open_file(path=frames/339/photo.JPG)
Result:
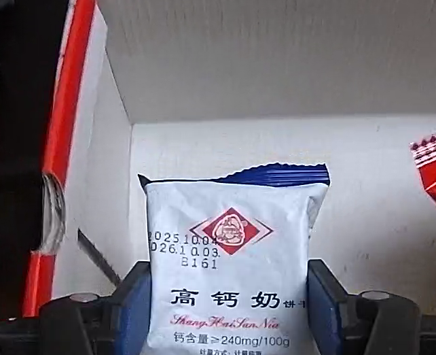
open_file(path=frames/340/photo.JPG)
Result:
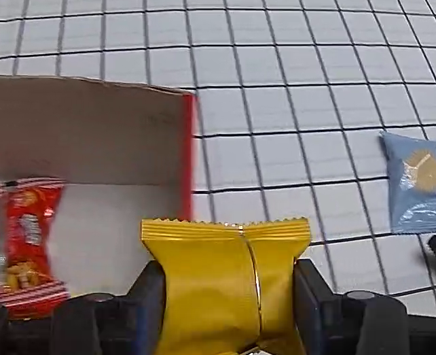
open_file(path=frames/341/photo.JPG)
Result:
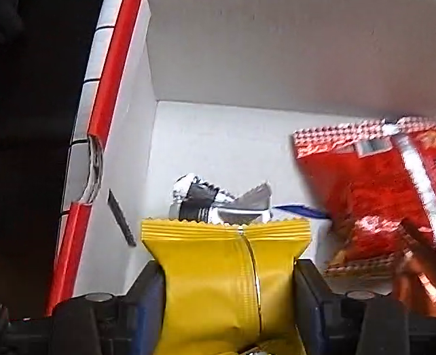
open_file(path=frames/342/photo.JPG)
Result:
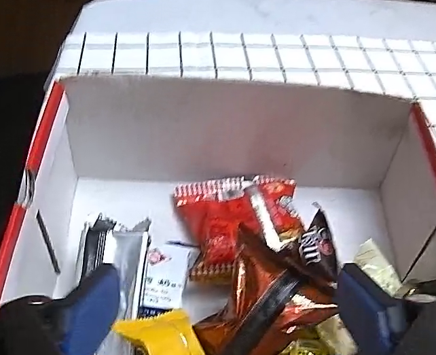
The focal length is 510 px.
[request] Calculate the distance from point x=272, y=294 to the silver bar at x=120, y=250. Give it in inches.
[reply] 4.2 in
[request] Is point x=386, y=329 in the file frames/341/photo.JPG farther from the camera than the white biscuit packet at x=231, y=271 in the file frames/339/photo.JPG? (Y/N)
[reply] N
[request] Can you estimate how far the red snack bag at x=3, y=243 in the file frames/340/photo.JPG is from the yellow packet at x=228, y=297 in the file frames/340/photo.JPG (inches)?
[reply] 8.4 in
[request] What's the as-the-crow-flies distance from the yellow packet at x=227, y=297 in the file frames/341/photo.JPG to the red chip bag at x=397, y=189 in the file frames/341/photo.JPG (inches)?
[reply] 6.4 in
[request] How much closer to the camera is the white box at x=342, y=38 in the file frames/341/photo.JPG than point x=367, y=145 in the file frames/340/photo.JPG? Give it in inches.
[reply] 6.2 in
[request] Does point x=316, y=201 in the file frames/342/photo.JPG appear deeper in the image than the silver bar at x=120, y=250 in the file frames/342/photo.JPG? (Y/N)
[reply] Y
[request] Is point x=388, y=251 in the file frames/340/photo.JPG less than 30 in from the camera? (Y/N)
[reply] Y
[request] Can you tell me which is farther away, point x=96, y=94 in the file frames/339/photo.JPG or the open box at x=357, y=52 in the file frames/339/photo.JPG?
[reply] the open box at x=357, y=52 in the file frames/339/photo.JPG
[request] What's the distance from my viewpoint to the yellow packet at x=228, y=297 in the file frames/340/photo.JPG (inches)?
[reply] 5.2 in
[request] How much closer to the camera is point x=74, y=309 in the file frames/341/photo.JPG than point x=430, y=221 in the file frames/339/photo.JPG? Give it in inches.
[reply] 6.4 in
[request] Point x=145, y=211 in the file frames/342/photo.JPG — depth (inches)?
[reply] 16.5 in
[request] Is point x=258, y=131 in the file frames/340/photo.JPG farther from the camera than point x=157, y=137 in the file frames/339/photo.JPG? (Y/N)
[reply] Y
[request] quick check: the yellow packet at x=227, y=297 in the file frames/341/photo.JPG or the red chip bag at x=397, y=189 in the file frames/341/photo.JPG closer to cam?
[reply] the yellow packet
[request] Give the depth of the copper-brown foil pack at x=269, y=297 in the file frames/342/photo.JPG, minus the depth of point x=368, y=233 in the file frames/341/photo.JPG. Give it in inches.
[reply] 2.0 in
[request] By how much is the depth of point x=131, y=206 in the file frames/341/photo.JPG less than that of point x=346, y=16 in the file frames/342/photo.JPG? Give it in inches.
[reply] 16.2 in
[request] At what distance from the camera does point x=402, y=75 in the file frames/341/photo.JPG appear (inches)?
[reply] 10.4 in
